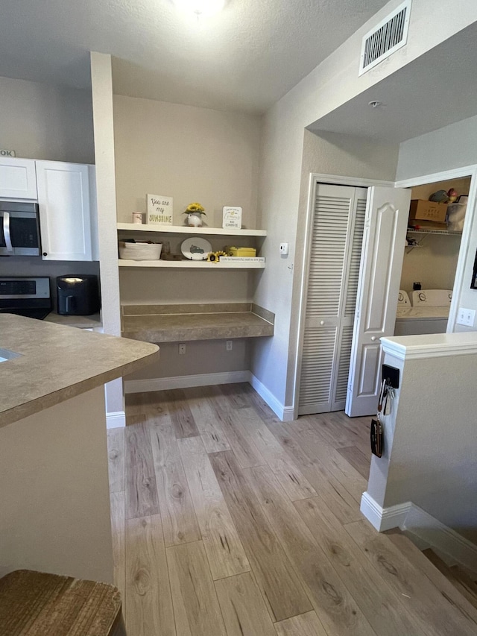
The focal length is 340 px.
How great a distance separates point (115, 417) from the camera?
2.76 m

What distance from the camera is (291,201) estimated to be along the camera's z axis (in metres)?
2.74

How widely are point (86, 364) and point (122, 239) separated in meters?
2.27

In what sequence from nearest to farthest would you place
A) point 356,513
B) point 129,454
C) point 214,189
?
point 356,513 < point 129,454 < point 214,189

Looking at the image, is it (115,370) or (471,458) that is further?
(471,458)

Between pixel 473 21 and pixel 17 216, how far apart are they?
9.23 ft

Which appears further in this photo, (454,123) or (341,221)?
(341,221)

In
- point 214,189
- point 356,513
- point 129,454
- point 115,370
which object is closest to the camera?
point 115,370

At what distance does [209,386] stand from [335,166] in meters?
2.40

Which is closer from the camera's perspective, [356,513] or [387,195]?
[356,513]

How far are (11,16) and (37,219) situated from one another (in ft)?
3.84

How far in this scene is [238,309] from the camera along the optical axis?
11.8 feet

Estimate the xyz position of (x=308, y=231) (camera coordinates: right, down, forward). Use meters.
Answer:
(0.55, -0.69, 2.70)

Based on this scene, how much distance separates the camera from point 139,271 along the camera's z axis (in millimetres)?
3172

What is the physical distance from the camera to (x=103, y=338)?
1.28m

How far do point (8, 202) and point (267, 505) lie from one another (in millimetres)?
2738

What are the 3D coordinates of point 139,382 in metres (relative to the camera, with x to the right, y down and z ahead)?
(-1.00, 0.65, 3.41)

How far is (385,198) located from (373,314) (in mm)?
945

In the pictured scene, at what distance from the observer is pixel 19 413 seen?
755mm

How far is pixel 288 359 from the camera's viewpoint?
9.53 ft

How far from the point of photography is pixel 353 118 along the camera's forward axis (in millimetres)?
2283

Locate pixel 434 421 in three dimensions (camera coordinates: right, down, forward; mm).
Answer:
(1082, 573, 1882)

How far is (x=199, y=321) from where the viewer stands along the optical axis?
3143 millimetres
